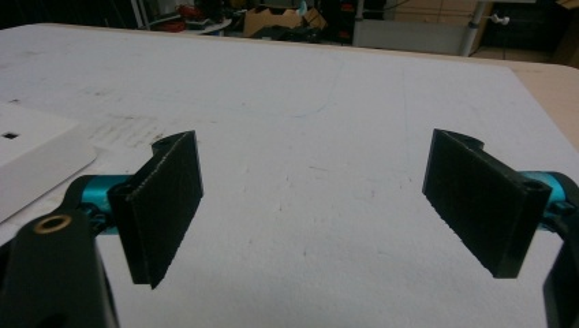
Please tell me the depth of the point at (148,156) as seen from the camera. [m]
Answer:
About 0.216 m.
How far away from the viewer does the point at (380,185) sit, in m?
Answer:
About 0.191 m.
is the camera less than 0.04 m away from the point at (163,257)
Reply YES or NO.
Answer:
NO.
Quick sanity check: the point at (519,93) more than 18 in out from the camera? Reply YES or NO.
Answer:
NO.
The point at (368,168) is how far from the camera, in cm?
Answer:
About 20.4 cm.
